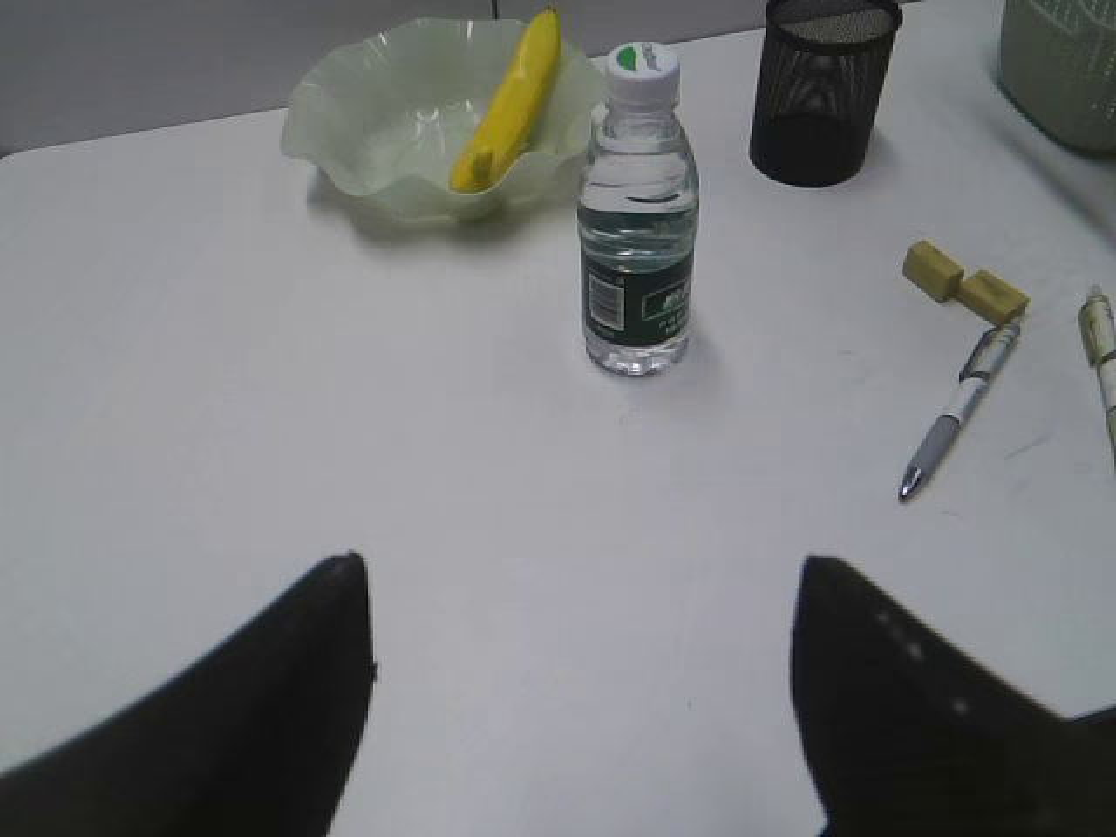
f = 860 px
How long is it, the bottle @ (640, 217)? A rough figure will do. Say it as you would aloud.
one hundred seventy millimetres
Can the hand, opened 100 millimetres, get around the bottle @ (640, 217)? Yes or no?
yes
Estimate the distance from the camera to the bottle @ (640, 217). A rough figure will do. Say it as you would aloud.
three hundred ninety millimetres
